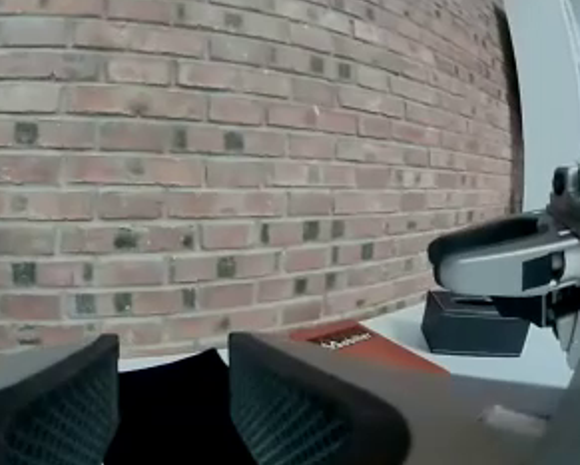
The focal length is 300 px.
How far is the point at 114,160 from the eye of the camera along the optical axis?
1.350ft

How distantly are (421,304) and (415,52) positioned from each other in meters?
0.705

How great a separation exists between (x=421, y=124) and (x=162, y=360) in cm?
86.2

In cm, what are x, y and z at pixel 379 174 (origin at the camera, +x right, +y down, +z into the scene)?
(22.1, -13.5, 76.2)

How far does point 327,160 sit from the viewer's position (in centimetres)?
66.1

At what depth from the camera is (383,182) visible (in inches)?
30.53

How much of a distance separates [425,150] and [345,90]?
334 millimetres

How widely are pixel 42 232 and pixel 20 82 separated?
25.1cm

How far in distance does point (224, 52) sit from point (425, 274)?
2.720 feet

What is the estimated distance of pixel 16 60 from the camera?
0.284 m

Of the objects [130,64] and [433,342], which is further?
[433,342]

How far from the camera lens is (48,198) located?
1.180 ft

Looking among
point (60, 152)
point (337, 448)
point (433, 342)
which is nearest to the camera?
point (337, 448)

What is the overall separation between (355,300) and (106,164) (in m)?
0.650

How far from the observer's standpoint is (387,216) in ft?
2.637

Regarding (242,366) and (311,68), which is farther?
(311,68)

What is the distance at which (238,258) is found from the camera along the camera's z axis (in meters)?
0.576

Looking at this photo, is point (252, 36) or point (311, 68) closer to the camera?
point (252, 36)

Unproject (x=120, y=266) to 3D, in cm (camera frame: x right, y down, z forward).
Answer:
(-27.5, 6.5, 44.9)

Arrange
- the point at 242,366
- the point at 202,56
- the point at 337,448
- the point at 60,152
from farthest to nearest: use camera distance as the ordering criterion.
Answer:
the point at 202,56 > the point at 60,152 > the point at 242,366 > the point at 337,448

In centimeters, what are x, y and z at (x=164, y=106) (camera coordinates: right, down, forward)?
(-19.8, -21.1, 44.2)

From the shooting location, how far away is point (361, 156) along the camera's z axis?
718 millimetres

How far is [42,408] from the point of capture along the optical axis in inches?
1.83
